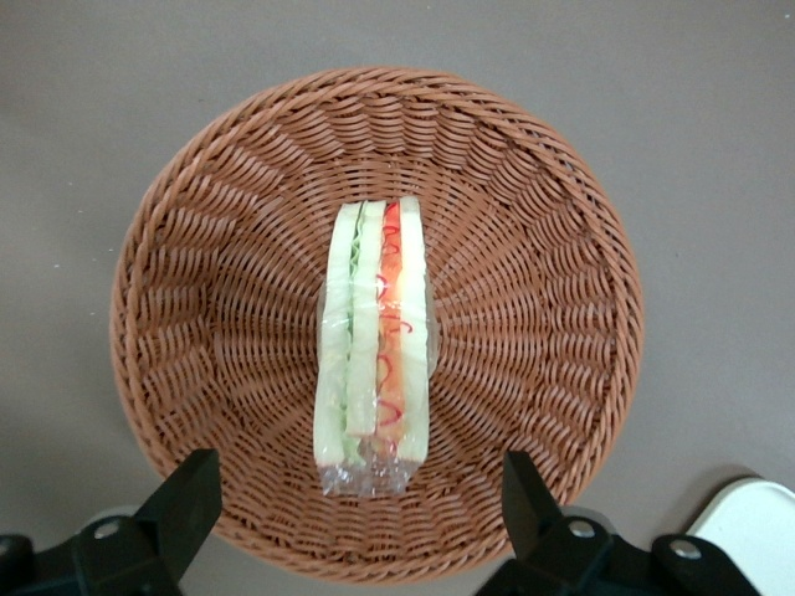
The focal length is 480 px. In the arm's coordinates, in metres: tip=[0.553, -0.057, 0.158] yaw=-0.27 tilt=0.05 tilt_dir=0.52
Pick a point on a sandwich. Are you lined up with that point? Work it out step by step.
Sandwich: at (374, 360)
Spot straight below the gripper: (367, 421)
Offset right in the image ≈ 0.003 m
Offset up in the image ≈ 0.022 m
Image right, in the arm's axes = (cos(yaw), sin(yaw)) = (cos(-0.27), sin(-0.27)) = (0.964, -0.267)
Image up, in the arm's axes = (-sin(yaw), cos(yaw)) = (0.267, 0.964)
Move = offset right × image right + offset up × image up = 0.003 × (0.964, -0.267) + 0.022 × (0.267, 0.964) = (0.009, 0.020) m
New position = tip + move = (0.553, -0.057) + (0.009, 0.020) = (0.562, -0.037) m
Length of the move = √(0.009² + 0.020²) = 0.022 m
Lined up (within 0.02 m)? 0.022 ≥ 0.02, so no
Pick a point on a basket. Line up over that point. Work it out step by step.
Basket: at (188, 248)
Spot straight below the gripper: (367, 421)
Offset right in the image ≈ -0.103 m
Offset up in the image ≈ 0.070 m
Image right, in the arm's axes = (cos(yaw), sin(yaw)) = (cos(-0.27), sin(-0.27)) = (0.964, -0.267)
Image up, in the arm's axes = (-sin(yaw), cos(yaw)) = (0.267, 0.964)
Move = offset right × image right + offset up × image up = -0.103 × (0.964, -0.267) + 0.070 × (0.267, 0.964) = (-0.081, 0.095) m
New position = tip + move = (0.553, -0.057) + (-0.081, 0.095) = (0.472, 0.038) m
Length of the move = √((-0.081)² + 0.095²) = 0.125 m
Already lined up (within 0.02 m)? 0.125 ≥ 0.02, so no
